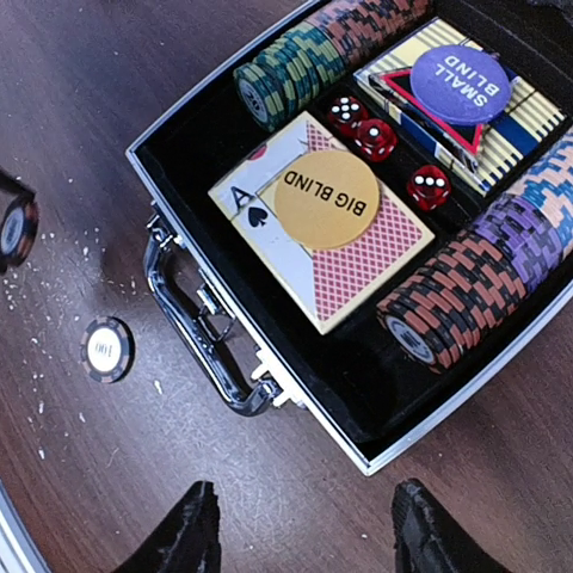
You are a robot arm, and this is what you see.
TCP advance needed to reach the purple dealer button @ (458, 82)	11.9 centimeters
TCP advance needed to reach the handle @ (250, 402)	7.9 centimeters
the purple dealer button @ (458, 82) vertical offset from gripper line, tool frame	Up 10.7 centimeters
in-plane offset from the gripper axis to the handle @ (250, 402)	Left 2.5 centimeters, down 3.4 centimeters
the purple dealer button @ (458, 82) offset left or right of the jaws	Right 7.0 centimeters
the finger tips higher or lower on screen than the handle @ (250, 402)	Lower
